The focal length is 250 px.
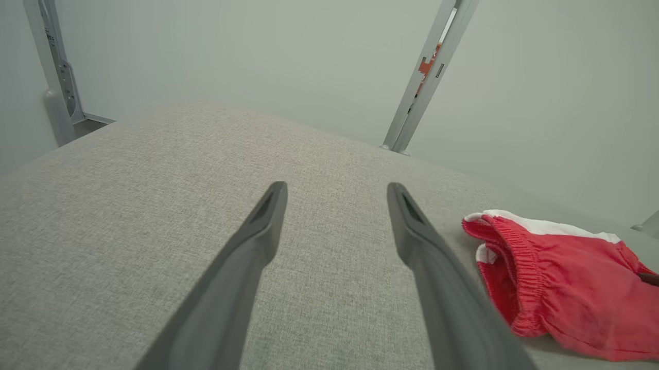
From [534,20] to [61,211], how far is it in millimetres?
875

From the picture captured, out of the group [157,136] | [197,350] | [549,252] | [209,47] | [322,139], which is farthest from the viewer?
[209,47]

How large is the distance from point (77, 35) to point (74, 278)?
878 millimetres

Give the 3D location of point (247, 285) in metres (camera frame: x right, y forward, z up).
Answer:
(-0.022, 0.067, -0.029)

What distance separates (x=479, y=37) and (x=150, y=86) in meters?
0.901

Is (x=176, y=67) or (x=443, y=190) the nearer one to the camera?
(x=443, y=190)

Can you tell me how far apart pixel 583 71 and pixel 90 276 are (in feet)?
3.192

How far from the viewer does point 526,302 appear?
0.179 metres

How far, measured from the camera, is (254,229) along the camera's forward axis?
7.9 cm

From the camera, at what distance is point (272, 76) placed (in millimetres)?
685

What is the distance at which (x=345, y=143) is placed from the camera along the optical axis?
0.407 m

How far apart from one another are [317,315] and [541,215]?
1.267 feet

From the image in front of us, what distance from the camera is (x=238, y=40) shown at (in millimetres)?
644

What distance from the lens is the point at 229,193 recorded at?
246 millimetres

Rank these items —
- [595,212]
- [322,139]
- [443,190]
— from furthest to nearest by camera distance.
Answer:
1. [595,212]
2. [322,139]
3. [443,190]

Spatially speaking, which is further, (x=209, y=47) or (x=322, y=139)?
(x=209, y=47)

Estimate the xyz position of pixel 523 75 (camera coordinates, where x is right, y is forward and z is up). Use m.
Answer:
(0.493, 0.624, 0.260)

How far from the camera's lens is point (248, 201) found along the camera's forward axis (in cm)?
24.4

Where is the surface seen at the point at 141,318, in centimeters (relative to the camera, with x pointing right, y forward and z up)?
(-11.5, 15.0, -8.7)

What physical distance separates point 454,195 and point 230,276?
34.9cm

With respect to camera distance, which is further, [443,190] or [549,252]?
[443,190]

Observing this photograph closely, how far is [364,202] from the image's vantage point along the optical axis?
282 millimetres

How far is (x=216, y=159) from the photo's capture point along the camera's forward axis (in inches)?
11.32
